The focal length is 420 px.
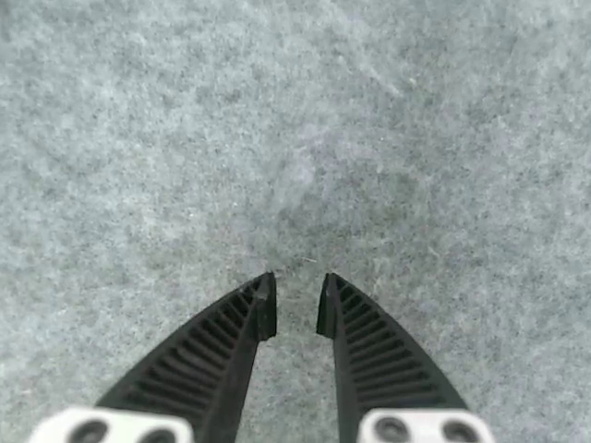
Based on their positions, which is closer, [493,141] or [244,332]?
[244,332]

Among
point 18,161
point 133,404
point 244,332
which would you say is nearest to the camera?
point 133,404

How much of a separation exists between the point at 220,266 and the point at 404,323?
68 millimetres

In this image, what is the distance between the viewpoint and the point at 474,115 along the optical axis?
0.494 ft

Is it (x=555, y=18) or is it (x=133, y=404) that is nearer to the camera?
(x=133, y=404)

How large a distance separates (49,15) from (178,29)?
0.138 ft

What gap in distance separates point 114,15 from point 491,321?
168 mm

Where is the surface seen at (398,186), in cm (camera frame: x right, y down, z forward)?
(3.8, -1.1, 14.9)

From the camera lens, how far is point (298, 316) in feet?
0.477

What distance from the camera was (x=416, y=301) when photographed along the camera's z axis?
149 millimetres

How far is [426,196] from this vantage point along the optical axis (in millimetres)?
149

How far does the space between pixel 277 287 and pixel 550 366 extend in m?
0.104

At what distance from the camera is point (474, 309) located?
15.1 centimetres

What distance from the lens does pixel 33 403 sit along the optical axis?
13.7 cm

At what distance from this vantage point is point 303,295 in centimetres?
14.5

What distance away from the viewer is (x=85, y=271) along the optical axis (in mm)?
140

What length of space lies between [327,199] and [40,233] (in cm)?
9.6

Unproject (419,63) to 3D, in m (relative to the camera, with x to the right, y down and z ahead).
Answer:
(0.045, -0.055, 0.149)

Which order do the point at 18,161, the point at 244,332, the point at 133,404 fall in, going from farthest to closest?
the point at 18,161
the point at 244,332
the point at 133,404

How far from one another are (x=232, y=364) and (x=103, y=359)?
68 mm

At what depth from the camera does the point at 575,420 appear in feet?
0.501

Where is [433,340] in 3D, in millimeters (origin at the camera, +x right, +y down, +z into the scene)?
(50, 43, 149)

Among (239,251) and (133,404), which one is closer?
(133,404)
